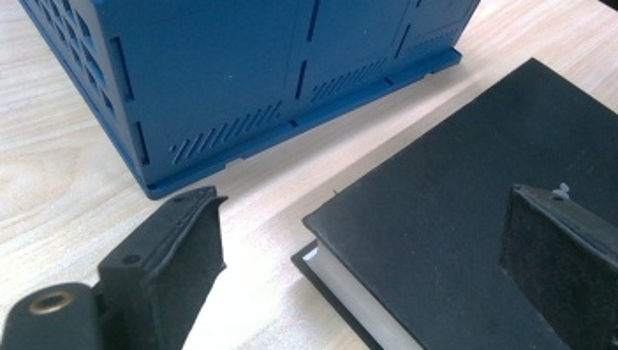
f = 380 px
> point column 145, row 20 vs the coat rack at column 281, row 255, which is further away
I don't see the coat rack anywhere in the frame.
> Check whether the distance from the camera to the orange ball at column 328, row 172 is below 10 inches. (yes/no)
I don't see an orange ball.
